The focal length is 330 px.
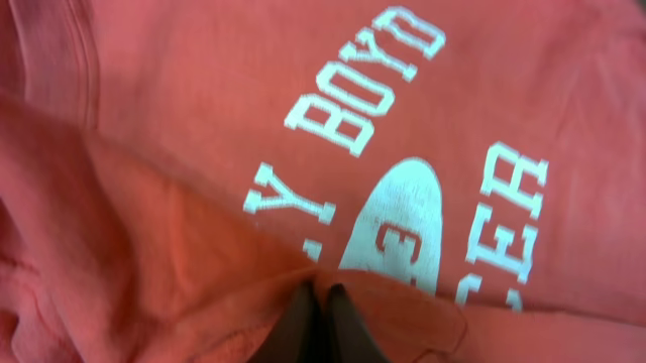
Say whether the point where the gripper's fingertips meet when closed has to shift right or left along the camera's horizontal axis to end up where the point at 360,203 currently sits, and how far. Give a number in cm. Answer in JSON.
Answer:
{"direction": "right", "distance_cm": 2.0}

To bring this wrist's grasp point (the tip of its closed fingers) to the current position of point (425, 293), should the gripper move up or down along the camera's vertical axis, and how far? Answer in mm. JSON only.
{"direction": "down", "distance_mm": 25}

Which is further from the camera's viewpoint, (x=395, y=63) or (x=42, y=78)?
(x=395, y=63)

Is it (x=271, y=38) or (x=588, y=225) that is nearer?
(x=271, y=38)

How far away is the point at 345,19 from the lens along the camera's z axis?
173 millimetres

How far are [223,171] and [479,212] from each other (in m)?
0.148

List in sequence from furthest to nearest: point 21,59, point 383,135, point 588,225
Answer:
point 588,225
point 383,135
point 21,59

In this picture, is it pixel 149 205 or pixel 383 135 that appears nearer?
pixel 149 205

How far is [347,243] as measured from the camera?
0.539ft

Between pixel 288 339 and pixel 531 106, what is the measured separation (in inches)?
8.87

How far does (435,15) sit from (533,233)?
149 millimetres

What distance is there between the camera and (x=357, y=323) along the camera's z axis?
6.8 centimetres

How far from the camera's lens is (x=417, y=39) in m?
0.188

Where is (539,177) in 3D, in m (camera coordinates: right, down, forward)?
(0.142, -0.003, 0.213)

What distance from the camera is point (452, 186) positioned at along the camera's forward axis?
0.619 ft

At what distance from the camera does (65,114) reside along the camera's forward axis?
0.128 metres

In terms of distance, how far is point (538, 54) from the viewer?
0.221 m

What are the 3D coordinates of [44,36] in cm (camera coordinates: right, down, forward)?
(-11.0, -5.8, 12.8)

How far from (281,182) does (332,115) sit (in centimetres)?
4.3

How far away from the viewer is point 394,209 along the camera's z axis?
175 millimetres

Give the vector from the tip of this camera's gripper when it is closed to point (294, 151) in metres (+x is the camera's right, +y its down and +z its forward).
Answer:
(-0.013, -0.049, 0.063)

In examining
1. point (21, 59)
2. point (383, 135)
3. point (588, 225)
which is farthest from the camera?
point (588, 225)

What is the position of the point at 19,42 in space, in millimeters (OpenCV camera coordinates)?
(-117, -54, 125)

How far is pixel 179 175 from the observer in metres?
0.140

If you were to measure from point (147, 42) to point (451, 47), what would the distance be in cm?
16.4

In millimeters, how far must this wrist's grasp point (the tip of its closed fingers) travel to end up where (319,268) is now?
61

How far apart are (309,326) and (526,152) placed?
20.0 cm
